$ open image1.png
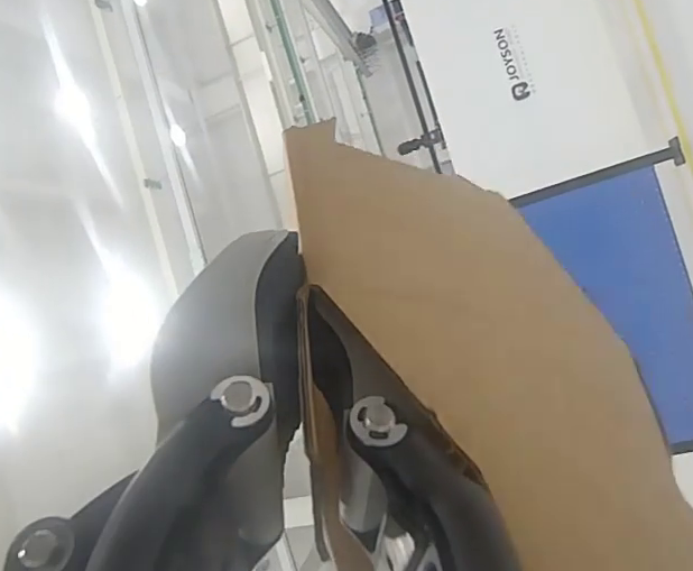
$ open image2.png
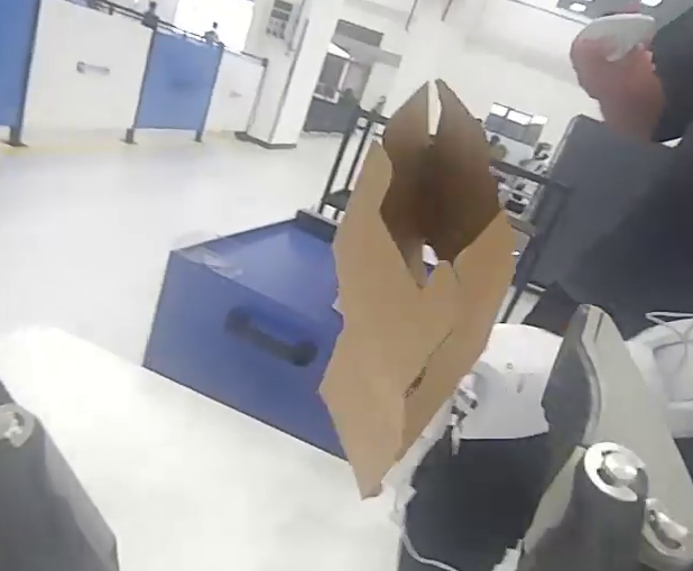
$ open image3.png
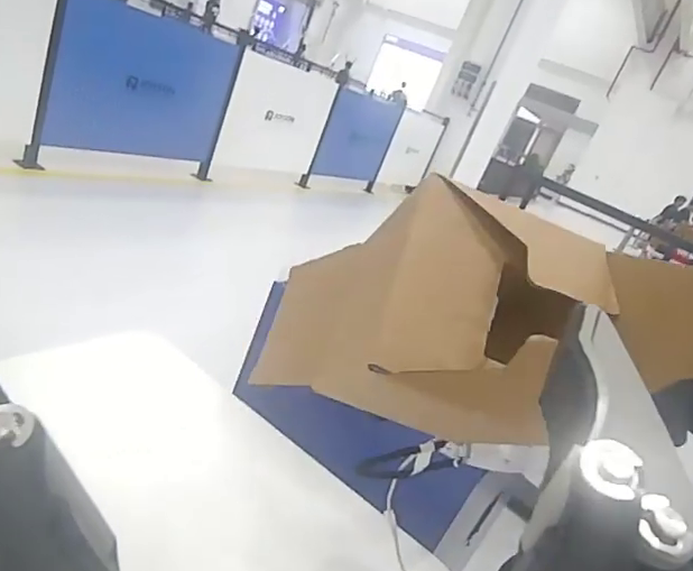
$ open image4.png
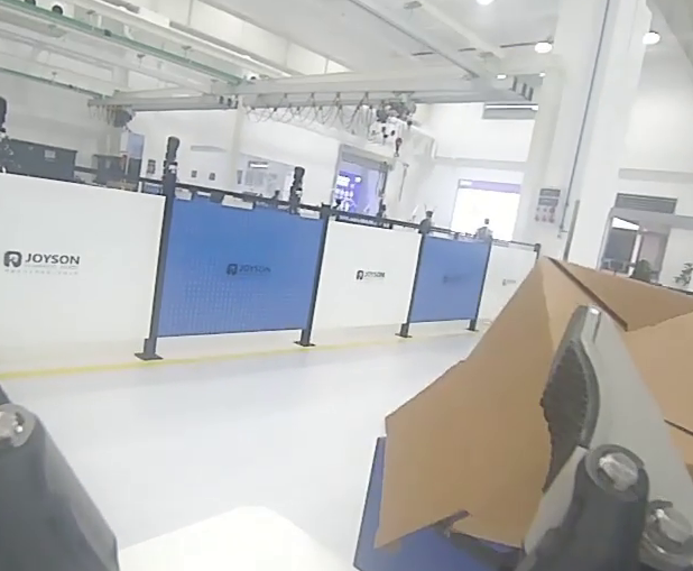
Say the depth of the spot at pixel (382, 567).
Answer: 0.78 meters
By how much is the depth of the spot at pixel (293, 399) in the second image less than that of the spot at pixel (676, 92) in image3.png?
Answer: 6.51 meters
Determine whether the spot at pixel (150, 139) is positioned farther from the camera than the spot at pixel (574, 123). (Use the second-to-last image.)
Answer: nope
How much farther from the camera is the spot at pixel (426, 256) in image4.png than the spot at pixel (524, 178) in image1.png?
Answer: 2.38 meters
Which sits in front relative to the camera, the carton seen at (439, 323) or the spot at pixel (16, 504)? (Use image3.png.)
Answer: the spot at pixel (16, 504)
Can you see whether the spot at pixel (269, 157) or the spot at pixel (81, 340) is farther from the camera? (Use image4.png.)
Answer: the spot at pixel (269, 157)
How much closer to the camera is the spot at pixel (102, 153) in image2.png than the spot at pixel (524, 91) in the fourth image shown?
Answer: 2.40 meters
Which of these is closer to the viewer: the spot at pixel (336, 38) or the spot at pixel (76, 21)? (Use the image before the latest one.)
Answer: the spot at pixel (76, 21)
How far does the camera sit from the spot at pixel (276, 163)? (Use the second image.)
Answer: 6.12 meters
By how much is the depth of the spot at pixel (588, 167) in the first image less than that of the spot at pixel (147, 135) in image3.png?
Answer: 0.71 meters
